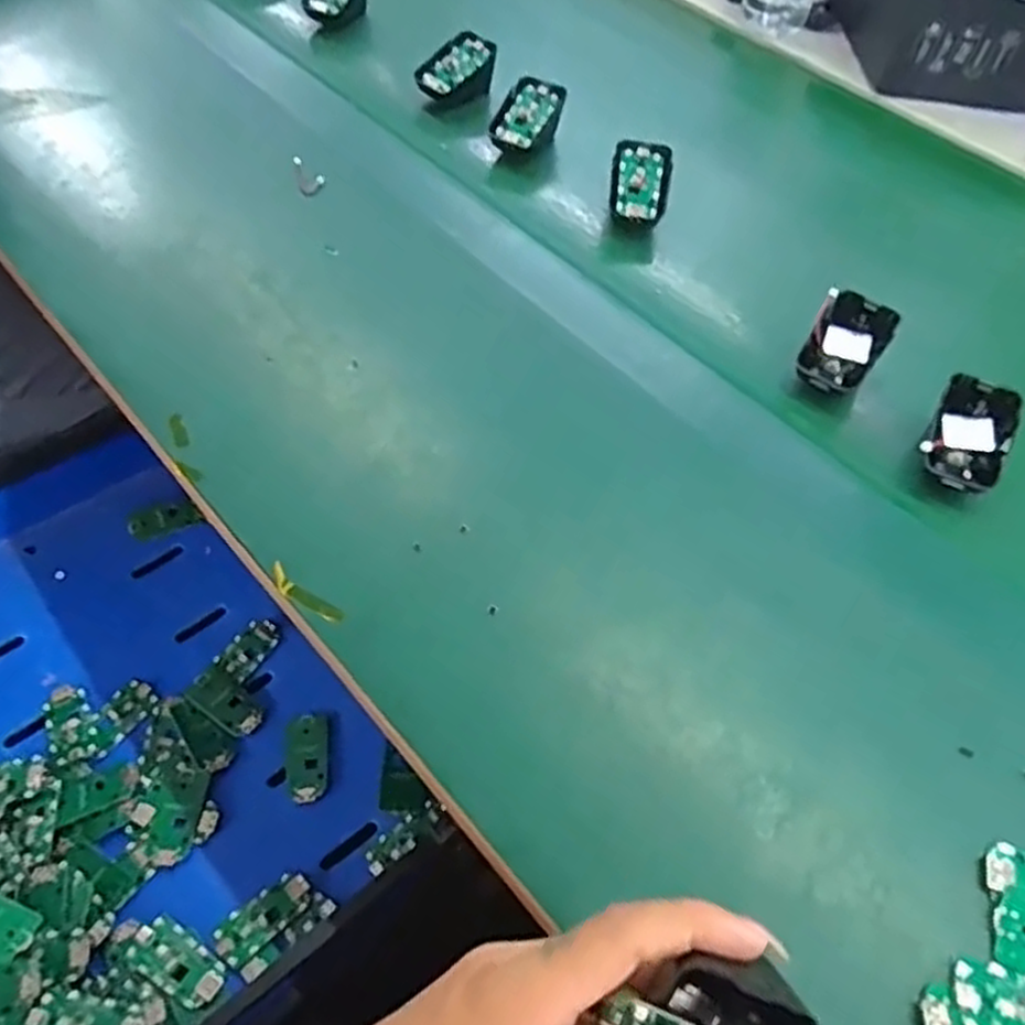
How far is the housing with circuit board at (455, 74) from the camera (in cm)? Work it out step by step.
Edge pixels: (431, 100), (494, 43)
Real span ≈ 7.3 cm
Apparent span = √((494 − 431)² + (100 − 43)²) = 85 px
Focal length ≈ 810 px
Distance = focal length × real span ÷ apparent span = 810 × 7.3 ÷ 85 = 69.6 cm
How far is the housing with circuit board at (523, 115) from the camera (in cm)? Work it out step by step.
Edge pixels: (535, 77), (510, 154)
Real span ≈ 6.5 cm
Apparent span = √((535 − 510)² + (154 − 77)²) = 81 px
Distance = focal length × real span ÷ apparent span = 810 × 6.5 ÷ 81 = 65.0 cm
